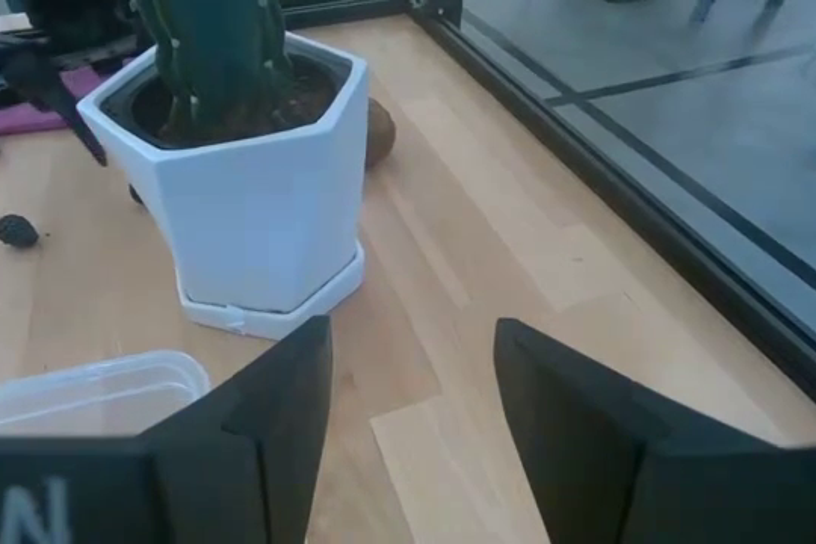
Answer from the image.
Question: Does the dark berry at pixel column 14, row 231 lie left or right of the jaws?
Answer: left

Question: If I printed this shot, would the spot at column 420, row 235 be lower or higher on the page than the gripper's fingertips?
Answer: higher

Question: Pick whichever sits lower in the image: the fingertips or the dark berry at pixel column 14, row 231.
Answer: the fingertips

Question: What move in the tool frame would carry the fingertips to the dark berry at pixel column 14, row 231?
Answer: 26.1 cm left, then 4.1 cm down, then 24.3 cm forward

